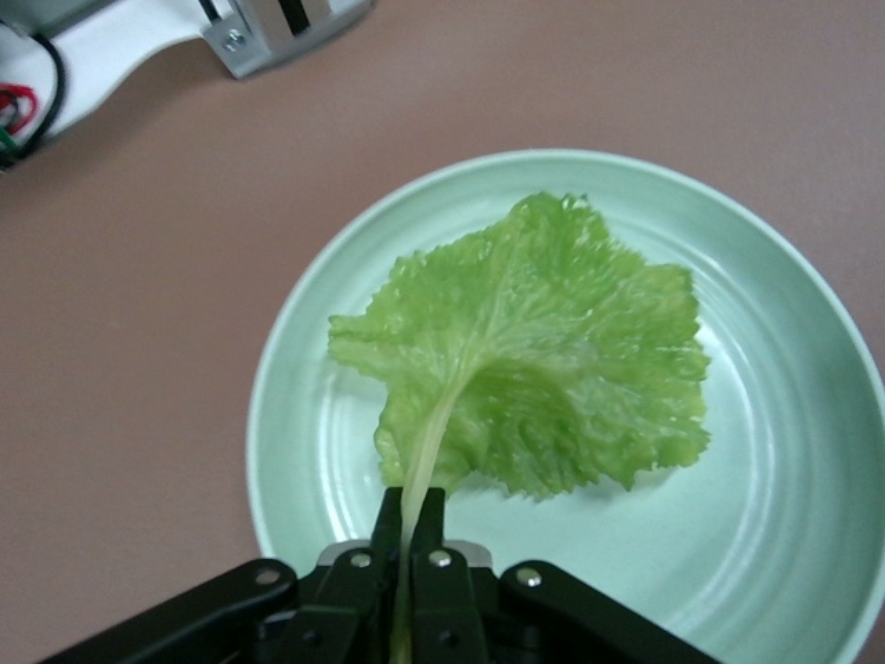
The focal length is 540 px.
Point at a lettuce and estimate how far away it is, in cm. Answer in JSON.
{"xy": [553, 346], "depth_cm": 17.2}
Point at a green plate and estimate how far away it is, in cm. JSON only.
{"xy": [802, 554], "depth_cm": 16.0}
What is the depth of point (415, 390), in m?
0.182
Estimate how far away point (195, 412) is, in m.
0.209
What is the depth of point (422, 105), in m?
0.250
